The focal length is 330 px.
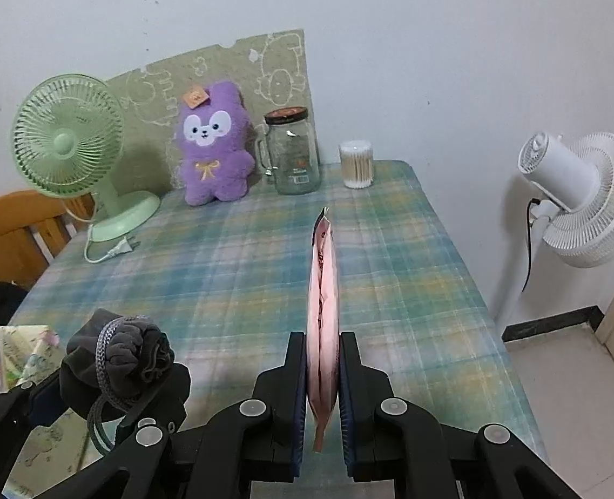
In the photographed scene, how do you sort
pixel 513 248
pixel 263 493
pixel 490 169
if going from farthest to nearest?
pixel 513 248, pixel 490 169, pixel 263 493

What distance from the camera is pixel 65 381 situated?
0.374 feet

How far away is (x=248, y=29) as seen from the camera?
19.73 inches

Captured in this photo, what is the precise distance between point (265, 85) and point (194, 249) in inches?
13.10

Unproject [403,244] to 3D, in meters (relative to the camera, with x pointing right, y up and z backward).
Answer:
(0.121, 0.006, -0.407)

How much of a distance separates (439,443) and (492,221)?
2.596 ft

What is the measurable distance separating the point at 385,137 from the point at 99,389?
0.628m

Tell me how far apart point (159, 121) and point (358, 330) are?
569 mm

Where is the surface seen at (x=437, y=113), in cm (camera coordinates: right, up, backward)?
(25.4, 27.2, -58.4)

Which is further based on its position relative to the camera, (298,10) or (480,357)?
(298,10)

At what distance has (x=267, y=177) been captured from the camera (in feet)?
2.110

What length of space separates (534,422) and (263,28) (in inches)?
26.37

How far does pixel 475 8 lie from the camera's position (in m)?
0.448

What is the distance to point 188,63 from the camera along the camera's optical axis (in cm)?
53.4

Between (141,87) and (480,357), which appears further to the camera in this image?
(141,87)

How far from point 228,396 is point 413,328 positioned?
18.3cm

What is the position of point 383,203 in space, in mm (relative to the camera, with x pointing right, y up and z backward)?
(116, 70, -498)

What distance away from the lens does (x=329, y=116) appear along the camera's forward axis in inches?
23.57

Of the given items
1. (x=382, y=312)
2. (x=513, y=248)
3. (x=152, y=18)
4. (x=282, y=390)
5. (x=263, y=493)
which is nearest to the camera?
(x=282, y=390)

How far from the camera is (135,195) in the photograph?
0.642 metres

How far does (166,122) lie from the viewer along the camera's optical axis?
600mm

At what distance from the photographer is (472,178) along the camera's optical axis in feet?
2.166

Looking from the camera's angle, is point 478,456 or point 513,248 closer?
point 478,456
